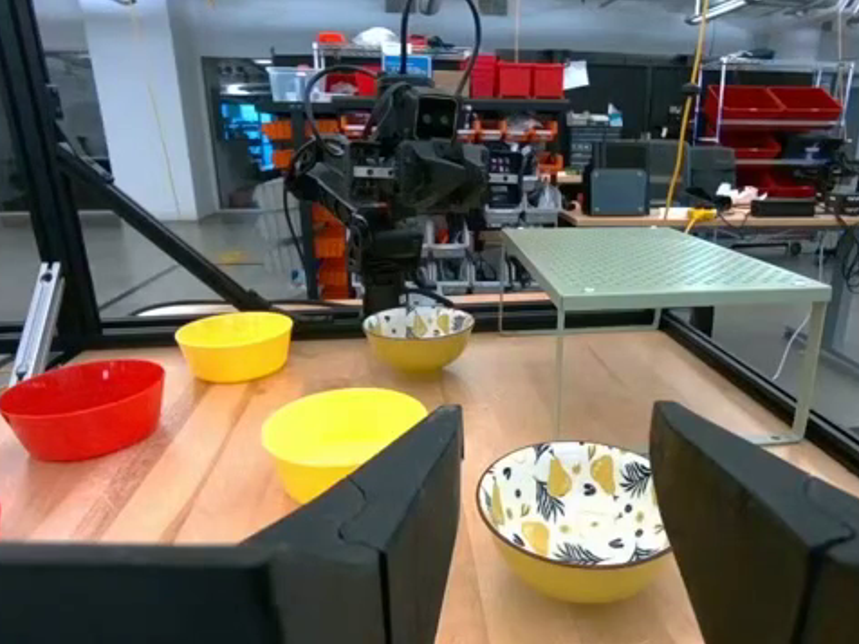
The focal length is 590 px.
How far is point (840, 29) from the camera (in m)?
4.288
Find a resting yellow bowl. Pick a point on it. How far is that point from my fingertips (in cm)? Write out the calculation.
Where the fingertips would meet: pixel (550, 425), depth: about 10.9 cm
Resting yellow bowl: pixel (410, 343), depth: about 60.6 cm
Ahead = object depth - fingertip depth = 60.6 - 10.9 = 49.7 cm
Right of the fingertips: about -9.7 cm
Down from the fingertips: about 0.0 cm
Total distance = sqrt(ahead^2 + right^2 + down^2) = sqrt(49.7^2 + (-9.7)^2 + 0.0^2) = 50.6 cm
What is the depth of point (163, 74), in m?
4.583
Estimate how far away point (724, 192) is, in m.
2.632
